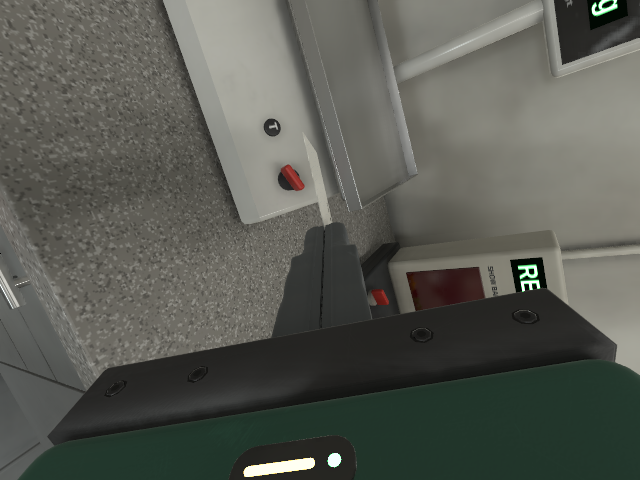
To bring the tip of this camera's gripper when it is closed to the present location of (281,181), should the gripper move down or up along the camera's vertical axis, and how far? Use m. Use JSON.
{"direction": "up", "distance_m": 0.064}

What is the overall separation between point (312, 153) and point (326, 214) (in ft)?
0.133

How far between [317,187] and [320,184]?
2.9cm

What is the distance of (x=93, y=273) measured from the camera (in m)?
0.236

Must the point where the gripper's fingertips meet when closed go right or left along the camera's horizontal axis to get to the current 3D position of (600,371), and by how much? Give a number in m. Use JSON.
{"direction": "right", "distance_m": 0.038}

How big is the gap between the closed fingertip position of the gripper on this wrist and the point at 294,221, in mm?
262

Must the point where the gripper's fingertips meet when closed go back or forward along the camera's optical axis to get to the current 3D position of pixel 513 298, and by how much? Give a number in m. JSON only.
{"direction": "back", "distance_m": 0.117}

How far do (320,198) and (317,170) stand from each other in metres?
0.033

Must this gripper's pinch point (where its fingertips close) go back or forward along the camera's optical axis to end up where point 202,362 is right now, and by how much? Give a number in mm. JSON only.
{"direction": "back", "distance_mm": 111}

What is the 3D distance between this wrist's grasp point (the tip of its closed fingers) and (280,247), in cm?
23.3

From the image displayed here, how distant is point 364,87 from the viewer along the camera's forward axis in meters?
0.438

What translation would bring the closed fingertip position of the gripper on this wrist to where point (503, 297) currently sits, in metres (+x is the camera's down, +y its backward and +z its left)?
(0.011, 0.116, -0.036)

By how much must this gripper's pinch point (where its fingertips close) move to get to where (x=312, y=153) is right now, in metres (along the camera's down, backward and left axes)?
(-0.058, -0.017, 0.010)

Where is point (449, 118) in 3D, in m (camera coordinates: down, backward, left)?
(-0.236, -0.609, -0.251)

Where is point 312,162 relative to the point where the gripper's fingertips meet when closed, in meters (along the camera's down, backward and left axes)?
(-0.048, -0.003, 0.010)

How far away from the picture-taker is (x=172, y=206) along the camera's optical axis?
0.295 metres

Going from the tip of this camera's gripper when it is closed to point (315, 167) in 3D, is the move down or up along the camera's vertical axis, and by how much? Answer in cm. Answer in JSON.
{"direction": "up", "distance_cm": 4.9}

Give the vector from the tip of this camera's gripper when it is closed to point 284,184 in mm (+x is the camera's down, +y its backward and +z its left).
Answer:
(-61, -150, 43)

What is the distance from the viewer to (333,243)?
5.92 inches

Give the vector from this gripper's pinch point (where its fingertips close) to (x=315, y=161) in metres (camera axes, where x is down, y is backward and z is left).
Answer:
(-0.055, -0.028, 0.009)
